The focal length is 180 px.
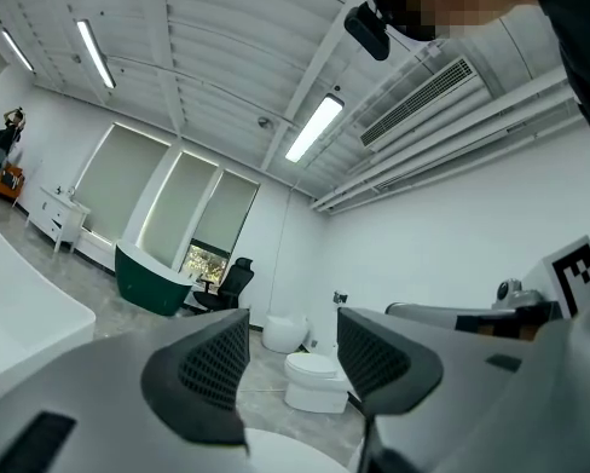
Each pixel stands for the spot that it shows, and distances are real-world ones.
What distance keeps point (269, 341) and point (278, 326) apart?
0.269 m

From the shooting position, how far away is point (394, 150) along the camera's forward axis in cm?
163.8

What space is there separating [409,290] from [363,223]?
4.119ft

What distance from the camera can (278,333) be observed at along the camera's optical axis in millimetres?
2366

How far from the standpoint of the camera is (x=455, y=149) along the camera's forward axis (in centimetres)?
116.0

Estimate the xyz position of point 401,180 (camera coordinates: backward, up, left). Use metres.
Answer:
(-2.037, 0.684, -1.351)

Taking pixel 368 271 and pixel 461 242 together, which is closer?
pixel 461 242

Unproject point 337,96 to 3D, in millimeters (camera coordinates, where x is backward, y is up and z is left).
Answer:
(-1475, 1375, -428)

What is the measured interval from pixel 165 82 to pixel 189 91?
0.355m

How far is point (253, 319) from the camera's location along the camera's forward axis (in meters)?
2.905

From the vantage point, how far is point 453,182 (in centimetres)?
142.5

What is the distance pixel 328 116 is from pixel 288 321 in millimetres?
2655

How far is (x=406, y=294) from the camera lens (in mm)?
1552

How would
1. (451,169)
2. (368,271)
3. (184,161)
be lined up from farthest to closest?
(184,161)
(368,271)
(451,169)

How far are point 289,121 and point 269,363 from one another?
2788 millimetres

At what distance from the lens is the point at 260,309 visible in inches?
116.89

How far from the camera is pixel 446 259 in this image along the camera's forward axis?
1311 millimetres

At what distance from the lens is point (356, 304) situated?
6.854ft

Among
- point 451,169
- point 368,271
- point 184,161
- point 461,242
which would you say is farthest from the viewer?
point 184,161

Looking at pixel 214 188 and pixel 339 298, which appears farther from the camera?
pixel 214 188

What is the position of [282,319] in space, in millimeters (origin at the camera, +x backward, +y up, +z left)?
(-2575, -1232, 185)

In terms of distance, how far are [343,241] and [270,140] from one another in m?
1.915

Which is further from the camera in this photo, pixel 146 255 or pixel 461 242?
pixel 146 255
